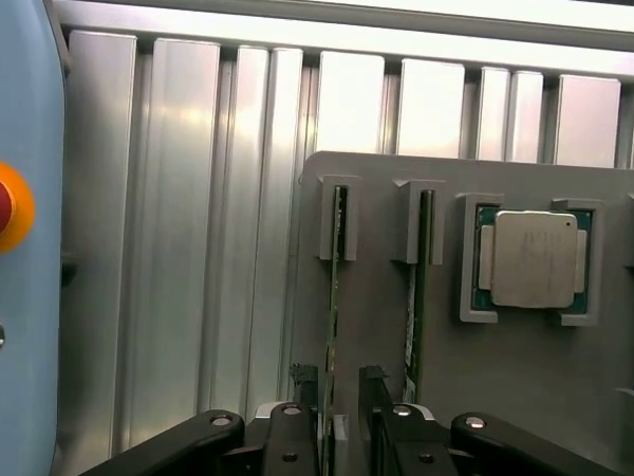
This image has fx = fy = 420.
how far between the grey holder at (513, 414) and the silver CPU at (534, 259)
0.08 meters
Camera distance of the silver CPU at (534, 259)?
0.18 meters
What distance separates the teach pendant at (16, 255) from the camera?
0.16 meters
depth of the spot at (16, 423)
0.16 meters
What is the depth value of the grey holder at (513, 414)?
0.20 meters
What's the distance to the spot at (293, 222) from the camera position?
0.20 meters
